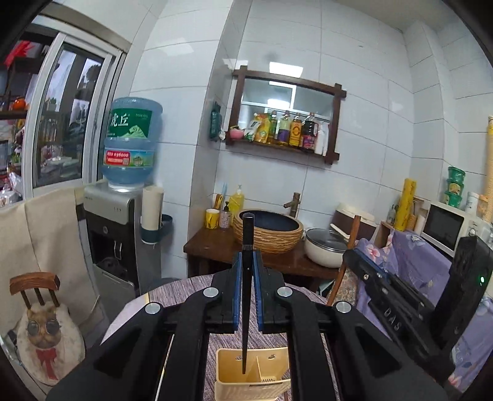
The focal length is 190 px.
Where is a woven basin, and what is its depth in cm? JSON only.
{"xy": [285, 236], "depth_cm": 86.4}
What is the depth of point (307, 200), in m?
1.228
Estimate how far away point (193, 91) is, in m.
0.763
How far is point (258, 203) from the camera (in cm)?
126.5
